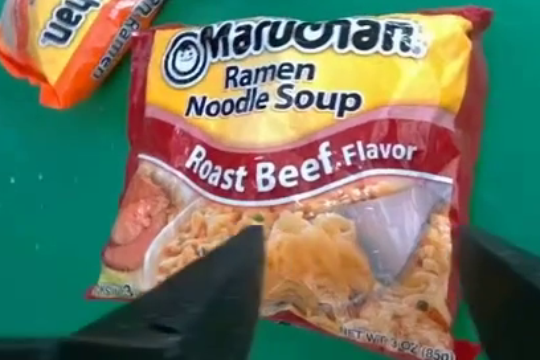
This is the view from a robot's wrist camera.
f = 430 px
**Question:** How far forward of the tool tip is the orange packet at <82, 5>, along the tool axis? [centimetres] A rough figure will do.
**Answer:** 13 cm

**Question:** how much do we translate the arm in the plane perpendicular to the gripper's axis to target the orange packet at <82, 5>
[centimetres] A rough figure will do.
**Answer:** 13 cm to the left and 6 cm up

